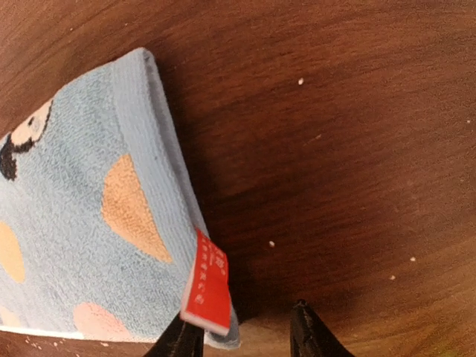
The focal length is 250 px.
If the towel at pixel <101, 217> were picked up and set down at the red label, it would have traveled across the image to the right.
Considering only the image's vertical axis, the way the towel at pixel <101, 217> lies from the red label is up.
